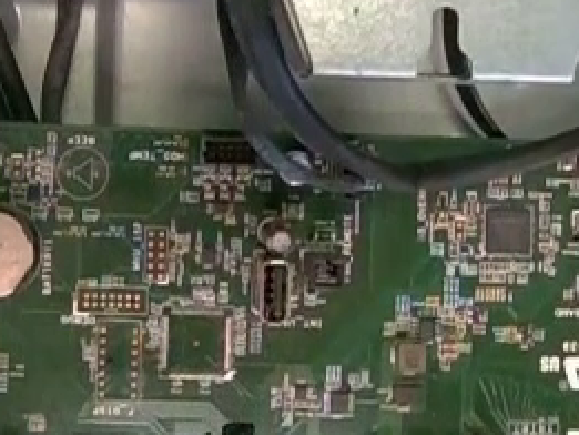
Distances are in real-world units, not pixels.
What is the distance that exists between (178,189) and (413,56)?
3.60 inches

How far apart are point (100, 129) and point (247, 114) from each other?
6.3 cm

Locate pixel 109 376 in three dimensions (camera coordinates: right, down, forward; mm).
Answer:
(-43, 37, 211)

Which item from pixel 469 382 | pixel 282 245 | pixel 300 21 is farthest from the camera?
pixel 469 382

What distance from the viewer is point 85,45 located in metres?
0.217

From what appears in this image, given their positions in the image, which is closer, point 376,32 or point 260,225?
point 376,32

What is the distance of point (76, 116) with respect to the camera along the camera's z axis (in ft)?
0.716

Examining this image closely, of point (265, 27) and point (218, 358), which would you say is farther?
point (218, 358)

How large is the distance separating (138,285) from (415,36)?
4.14 inches

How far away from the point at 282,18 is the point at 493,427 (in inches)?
5.19

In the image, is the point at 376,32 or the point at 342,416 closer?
the point at 376,32

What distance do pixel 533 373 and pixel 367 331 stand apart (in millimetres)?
42

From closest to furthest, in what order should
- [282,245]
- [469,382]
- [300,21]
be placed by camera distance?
1. [300,21]
2. [282,245]
3. [469,382]

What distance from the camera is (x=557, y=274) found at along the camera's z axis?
0.226 m

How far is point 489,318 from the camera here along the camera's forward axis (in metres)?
0.224

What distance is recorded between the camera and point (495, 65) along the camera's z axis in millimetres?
133

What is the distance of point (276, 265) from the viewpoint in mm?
201

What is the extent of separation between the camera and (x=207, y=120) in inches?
8.74

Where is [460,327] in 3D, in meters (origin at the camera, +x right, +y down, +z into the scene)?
(0.040, 0.026, 0.223)

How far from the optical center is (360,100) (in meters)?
0.228

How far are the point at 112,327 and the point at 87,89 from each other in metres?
0.059

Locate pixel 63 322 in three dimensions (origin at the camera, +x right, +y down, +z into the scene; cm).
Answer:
(-5.4, 2.5, 20.8)

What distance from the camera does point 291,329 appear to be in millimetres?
217
